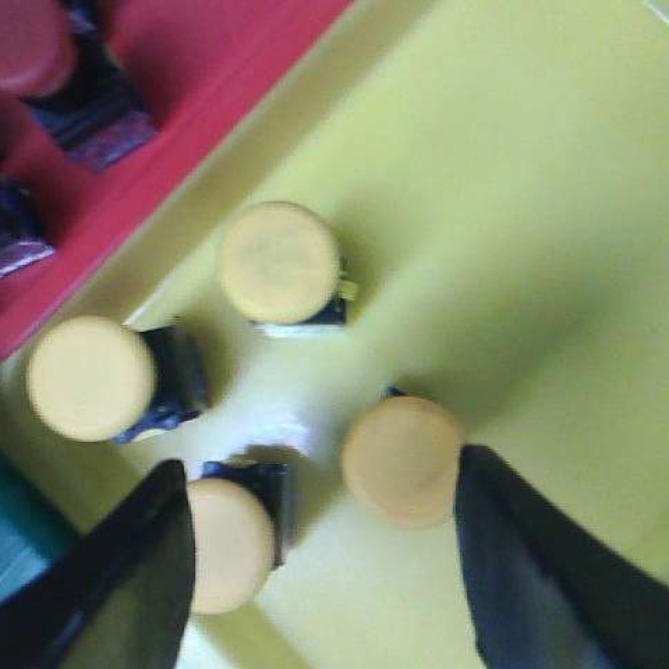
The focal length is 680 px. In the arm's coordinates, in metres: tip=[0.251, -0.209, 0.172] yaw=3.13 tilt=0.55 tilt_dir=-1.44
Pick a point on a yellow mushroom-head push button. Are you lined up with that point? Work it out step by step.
Yellow mushroom-head push button: pixel (402, 445)
Spot straight below the gripper: (358, 480)
Gap right in the image ≈ 0.014 m
Gap up in the image ≈ 0.010 m
Image right, in the arm's axes = (cos(yaw), sin(yaw)) = (cos(3.13), sin(3.13)) = (-1.000, 0.012)
Image up, in the arm's axes = (-sin(yaw), cos(yaw)) = (-0.012, -1.000)
Move = gap right × image right + gap up × image up = 0.014 × (-1.000, 0.012) + 0.010 × (-0.012, -1.000) = (-0.014, -0.010) m
Target = tip + move = (0.251, -0.209) + (-0.014, -0.010) = (0.237, -0.219) m
Distance to move = √((-0.014)² + (-0.010)²) = 0.017 m
Lined up (within 0.02 m)? 0.017 < 0.02, so yes
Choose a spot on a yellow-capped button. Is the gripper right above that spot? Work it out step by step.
Yellow-capped button: pixel (89, 372)
Spot straight below the gripper: (358, 480)
Gap right in the image ≈ -0.078 m
Gap up in the image ≈ 0.033 m
Image right, in the arm's axes = (cos(yaw), sin(yaw)) = (cos(3.13), sin(3.13)) = (-1.000, 0.012)
Image up, in the arm's axes = (-sin(yaw), cos(yaw)) = (-0.012, -1.000)
Move = gap right × image right + gap up × image up = -0.078 × (-1.000, 0.012) + 0.033 × (-0.012, -1.000) = (0.078, -0.034) m
Target = tip + move = (0.251, -0.209) + (0.078, -0.034) = (0.329, -0.243) m
Distance to move = √(0.078² + (-0.034)²) = 0.085 m
Lined up (within 0.02 m)? 0.085 ≥ 0.02, so no
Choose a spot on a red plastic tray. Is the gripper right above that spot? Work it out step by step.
Red plastic tray: pixel (201, 59)
Spot straight below the gripper: (358, 480)
Gap right in the image ≈ -0.063 m
Gap up in the image ≈ 0.173 m
Image right, in the arm's axes = (cos(yaw), sin(yaw)) = (cos(3.13), sin(3.13)) = (-1.000, 0.012)
Image up, in the arm's axes = (-sin(yaw), cos(yaw)) = (-0.012, -1.000)
Move = gap right × image right + gap up × image up = -0.063 × (-1.000, 0.012) + 0.173 × (-0.012, -1.000) = (0.061, -0.174) m
Target = tip + move = (0.251, -0.209) + (0.061, -0.174) = (0.312, -0.383) m
Distance to move = √(0.061² + (-0.174)²) = 0.184 m
Lined up (within 0.02 m)? 0.184 ≥ 0.02, so no
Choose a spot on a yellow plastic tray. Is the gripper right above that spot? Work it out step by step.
Yellow plastic tray: pixel (535, 174)
Spot straight below the gripper: (358, 480)
Gap right in the image ≈ 0.072 m
Gap up in the image ≈ 0.115 m
Image right, in the arm's axes = (cos(yaw), sin(yaw)) = (cos(3.13), sin(3.13)) = (-1.000, 0.012)
Image up, in the arm's axes = (-sin(yaw), cos(yaw)) = (-0.012, -1.000)
Move = gap right × image right + gap up × image up = 0.072 × (-1.000, 0.012) + 0.115 × (-0.012, -1.000) = (-0.073, -0.114) m
Target = tip + move = (0.251, -0.209) + (-0.073, -0.114) = (0.178, -0.323) m
Distance to move = √((-0.073)² + (-0.114)²) = 0.135 m
Lined up (within 0.02 m)? 0.135 ≥ 0.02, so no
